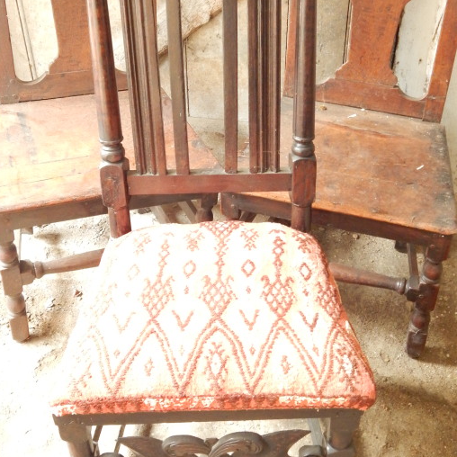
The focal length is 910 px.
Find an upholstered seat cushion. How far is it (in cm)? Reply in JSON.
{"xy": [211, 327], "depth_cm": 136.1}
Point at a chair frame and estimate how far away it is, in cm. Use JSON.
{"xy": [264, 117], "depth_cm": 149.2}
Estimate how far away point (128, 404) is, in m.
1.319
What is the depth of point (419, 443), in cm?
174.1
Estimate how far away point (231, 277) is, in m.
1.431
